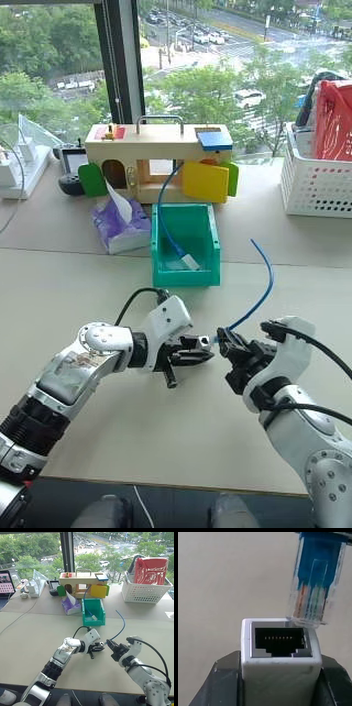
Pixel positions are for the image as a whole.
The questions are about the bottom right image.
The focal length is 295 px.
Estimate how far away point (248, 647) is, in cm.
7.8
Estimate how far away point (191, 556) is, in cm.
15.4
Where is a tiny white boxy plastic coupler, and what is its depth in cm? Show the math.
Pixel: (279, 674)
Edges: (242, 675), (318, 675)
Span in pixels = 318 − 242 = 76 px
Physical span ≈ 2.0 cm
Depth = focal length × physical span / span in pixels = 295 × 2.0 / 76 = 7.8 cm
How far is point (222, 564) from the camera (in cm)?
15.2
